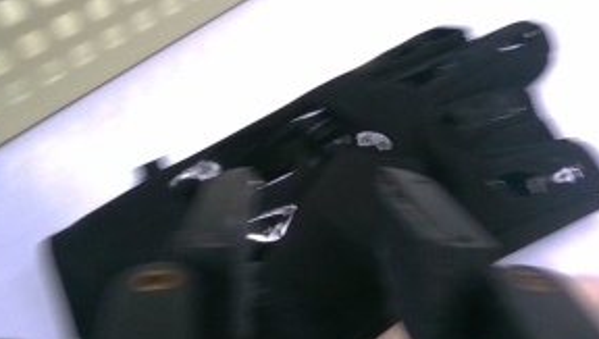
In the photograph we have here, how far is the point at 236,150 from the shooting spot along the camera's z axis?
173mm

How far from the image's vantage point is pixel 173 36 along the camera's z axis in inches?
8.40

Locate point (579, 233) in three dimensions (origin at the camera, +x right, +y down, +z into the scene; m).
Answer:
(0.099, 0.023, 0.163)

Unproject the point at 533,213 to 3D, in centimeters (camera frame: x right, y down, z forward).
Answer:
(7.6, 1.4, 15.1)

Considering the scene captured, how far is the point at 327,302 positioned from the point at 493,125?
0.095 meters

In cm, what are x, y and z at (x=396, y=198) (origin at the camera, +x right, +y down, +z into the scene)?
(1.9, 0.6, 8.8)

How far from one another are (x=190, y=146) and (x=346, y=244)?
0.081 metres

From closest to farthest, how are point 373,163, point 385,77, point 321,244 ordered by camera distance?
point 321,244
point 373,163
point 385,77

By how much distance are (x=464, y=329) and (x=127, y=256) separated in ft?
0.369

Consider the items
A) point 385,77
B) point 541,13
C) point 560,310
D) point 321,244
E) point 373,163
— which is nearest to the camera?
point 560,310

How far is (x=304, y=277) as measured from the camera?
133 mm

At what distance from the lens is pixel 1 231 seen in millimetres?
167

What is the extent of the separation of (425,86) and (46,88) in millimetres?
155

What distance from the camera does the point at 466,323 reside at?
73 millimetres

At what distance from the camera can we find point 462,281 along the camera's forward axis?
0.072 meters

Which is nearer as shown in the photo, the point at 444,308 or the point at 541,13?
the point at 444,308

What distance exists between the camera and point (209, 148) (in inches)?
6.94

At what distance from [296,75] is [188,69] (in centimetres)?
5.0

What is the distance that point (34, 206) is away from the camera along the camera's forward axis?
0.172 m

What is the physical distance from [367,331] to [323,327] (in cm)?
1.2

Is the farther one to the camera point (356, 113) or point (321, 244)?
point (356, 113)

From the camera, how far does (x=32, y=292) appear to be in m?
0.155

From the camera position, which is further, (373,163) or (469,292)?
(373,163)
